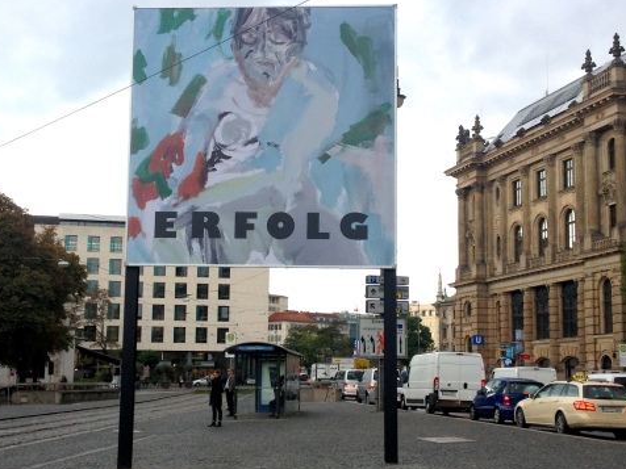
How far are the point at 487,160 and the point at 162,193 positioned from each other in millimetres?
68398

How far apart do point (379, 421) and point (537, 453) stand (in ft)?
42.4

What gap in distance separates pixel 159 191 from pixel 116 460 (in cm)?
437

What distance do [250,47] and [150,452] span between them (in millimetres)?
7485

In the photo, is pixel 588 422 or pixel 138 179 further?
pixel 588 422

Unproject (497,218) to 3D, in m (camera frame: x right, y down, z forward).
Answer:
(15.47, -1.32, 79.38)

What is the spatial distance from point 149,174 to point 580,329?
54296 mm

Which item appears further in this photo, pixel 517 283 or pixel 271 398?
pixel 517 283

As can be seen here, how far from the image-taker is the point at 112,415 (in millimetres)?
33746

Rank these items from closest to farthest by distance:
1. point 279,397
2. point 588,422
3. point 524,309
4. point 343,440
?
1. point 343,440
2. point 588,422
3. point 279,397
4. point 524,309

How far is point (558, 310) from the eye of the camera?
225ft

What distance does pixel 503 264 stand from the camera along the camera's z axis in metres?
77.9

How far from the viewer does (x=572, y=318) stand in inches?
2628

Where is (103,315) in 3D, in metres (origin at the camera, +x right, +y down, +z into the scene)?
(-17.40, 6.76, 76.78)

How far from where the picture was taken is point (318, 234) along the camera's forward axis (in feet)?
48.0

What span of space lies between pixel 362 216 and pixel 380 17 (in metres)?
3.28

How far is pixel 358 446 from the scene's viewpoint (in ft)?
60.5

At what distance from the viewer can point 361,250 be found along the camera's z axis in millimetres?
14598

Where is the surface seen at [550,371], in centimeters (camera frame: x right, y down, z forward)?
(955, 552, 3815)

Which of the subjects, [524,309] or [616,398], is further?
[524,309]

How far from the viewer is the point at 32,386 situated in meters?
50.4

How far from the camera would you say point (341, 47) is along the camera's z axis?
1516cm

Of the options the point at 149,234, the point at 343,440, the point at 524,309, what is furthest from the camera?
the point at 524,309
